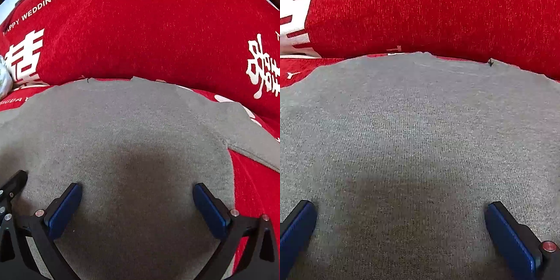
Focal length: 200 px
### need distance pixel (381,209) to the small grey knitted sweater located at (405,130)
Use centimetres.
Roughly 6.9 cm.

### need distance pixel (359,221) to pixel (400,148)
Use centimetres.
Roughly 6.0 cm.

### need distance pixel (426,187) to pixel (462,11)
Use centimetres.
Roughly 31.7 cm.

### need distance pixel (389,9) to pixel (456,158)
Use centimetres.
Roughly 31.0 cm.

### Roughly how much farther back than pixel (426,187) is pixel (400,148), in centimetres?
Roughly 2.4 cm.

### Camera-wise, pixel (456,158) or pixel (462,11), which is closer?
Pixel (456,158).

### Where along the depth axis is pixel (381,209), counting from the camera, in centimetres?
Roughly 10.7 cm.

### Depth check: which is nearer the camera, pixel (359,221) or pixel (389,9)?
Pixel (359,221).

